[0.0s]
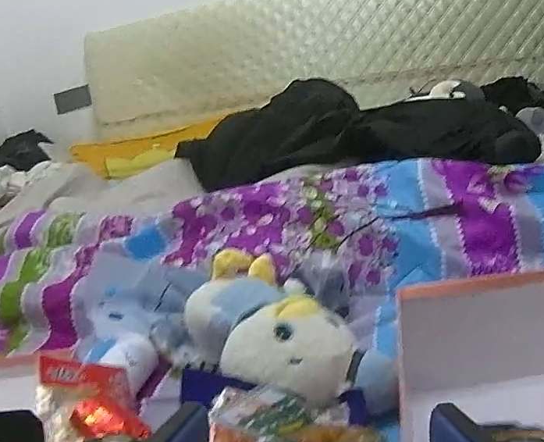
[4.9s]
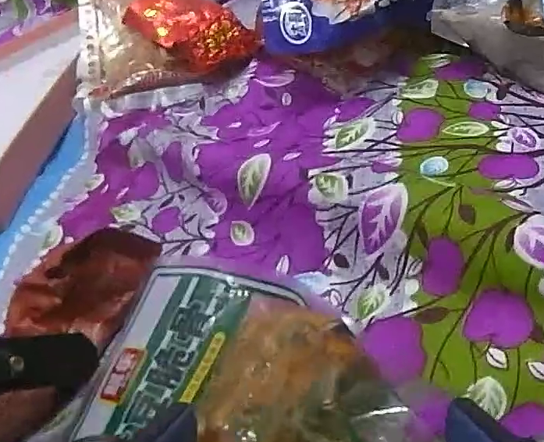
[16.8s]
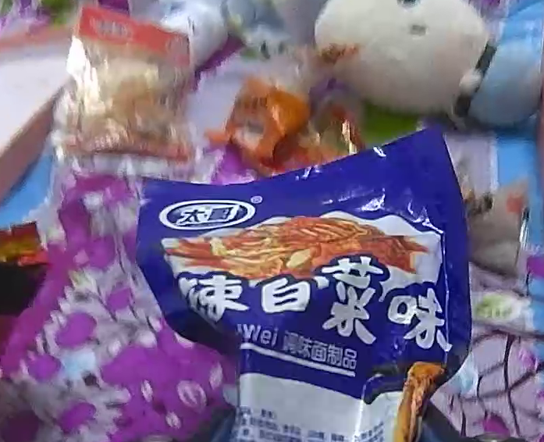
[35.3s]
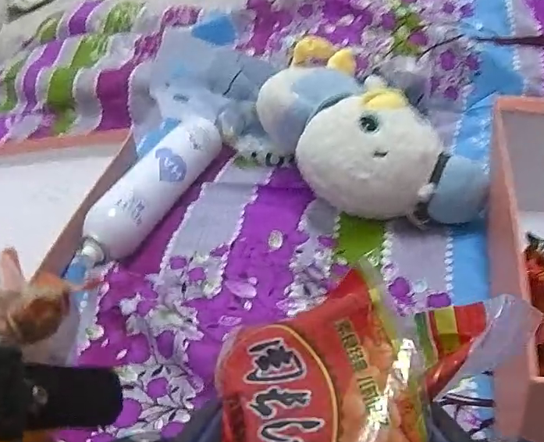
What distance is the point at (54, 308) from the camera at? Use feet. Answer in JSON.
{"estimate_ft": 0.5}
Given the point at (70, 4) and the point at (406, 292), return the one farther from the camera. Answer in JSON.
{"estimate": "point at (70, 4)"}
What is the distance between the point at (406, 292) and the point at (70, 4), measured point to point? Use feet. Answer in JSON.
{"estimate_ft": 3.6}
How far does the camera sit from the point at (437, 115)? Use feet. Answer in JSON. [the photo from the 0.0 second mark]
{"estimate_ft": 3.7}
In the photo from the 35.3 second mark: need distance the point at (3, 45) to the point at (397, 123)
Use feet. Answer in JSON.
{"estimate_ft": 3.3}
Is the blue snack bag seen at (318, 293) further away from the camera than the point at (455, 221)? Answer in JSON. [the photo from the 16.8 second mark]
{"estimate": false}
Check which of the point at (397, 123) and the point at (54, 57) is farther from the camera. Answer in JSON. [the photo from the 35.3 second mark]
{"estimate": "point at (54, 57)"}
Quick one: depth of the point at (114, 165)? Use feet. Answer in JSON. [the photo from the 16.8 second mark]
{"estimate_ft": 1.3}
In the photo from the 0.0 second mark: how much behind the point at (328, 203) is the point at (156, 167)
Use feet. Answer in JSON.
{"estimate_ft": 1.5}
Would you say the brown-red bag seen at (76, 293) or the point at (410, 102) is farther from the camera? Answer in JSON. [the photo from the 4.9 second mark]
{"estimate": "point at (410, 102)"}
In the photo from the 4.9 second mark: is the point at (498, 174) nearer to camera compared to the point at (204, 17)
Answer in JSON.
{"estimate": true}
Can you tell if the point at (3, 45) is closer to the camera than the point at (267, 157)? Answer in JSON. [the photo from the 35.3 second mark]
{"estimate": false}
